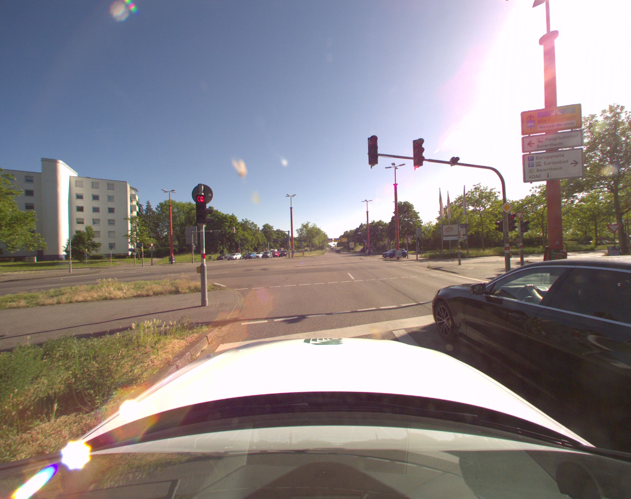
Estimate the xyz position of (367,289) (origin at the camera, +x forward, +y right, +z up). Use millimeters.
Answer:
(9146, 1848, -1582)

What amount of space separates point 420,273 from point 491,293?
38.5ft

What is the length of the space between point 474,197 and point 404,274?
30619 millimetres

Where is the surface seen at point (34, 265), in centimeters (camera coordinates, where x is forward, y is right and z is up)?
(4029, -4875, -291)

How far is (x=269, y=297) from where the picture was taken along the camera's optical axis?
7.94m

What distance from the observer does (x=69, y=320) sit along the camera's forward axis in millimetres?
5773

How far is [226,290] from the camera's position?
31.3ft

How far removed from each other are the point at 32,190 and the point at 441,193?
7907 cm

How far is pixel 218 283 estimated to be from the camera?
38.0 ft

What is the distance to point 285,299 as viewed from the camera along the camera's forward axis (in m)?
7.74

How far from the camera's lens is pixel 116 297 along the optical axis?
8569mm

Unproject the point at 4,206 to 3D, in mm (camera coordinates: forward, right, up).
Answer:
(37360, -49967, 6506)

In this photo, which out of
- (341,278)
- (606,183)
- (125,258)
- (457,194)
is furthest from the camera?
(125,258)

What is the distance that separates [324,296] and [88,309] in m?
6.98

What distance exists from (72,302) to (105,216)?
2488 inches

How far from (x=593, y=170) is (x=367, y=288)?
28.4m

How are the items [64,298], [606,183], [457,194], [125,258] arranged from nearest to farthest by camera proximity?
[64,298] → [606,183] → [457,194] → [125,258]

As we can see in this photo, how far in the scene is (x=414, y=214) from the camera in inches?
2612

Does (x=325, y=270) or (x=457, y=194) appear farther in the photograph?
(x=457, y=194)

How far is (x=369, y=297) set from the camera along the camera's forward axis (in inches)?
296

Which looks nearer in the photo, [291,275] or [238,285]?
[238,285]

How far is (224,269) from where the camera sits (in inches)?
837

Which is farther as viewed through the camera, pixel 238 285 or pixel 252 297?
pixel 238 285
